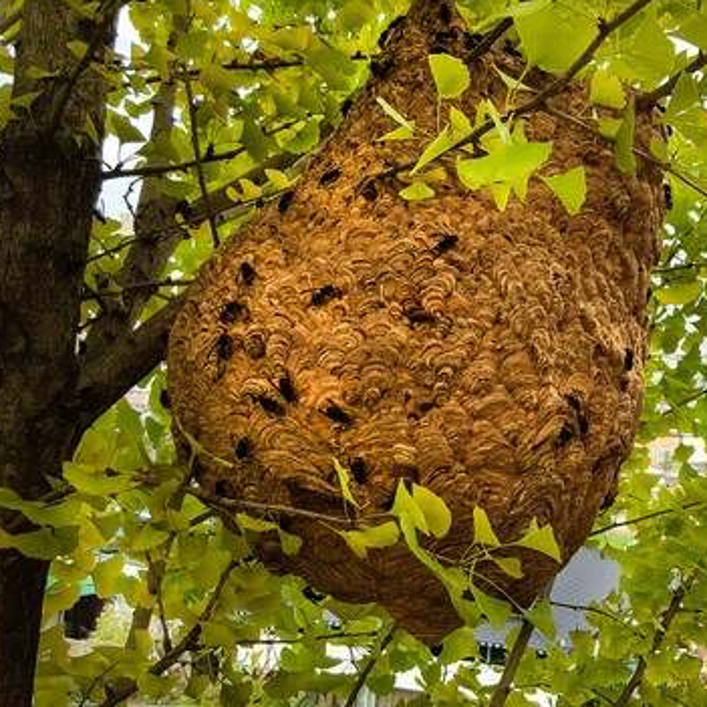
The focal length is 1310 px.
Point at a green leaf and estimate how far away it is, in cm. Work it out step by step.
Position in the image: (504, 166)
Edge pixels: (460, 176), (550, 152)
Apparent span = sqrt((550 - 460)^2 + (176 - 152)^2) = 93 px
Actual span ≈ 6.3 cm
Distance = focal length * actual span / apparent span = 1310 * 6.3 / 93 = 88.7 cm
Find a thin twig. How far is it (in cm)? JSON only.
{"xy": [677, 178], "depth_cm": 119.8}
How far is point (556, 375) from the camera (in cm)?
115.0
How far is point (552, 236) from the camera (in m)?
1.198
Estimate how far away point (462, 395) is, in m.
1.127
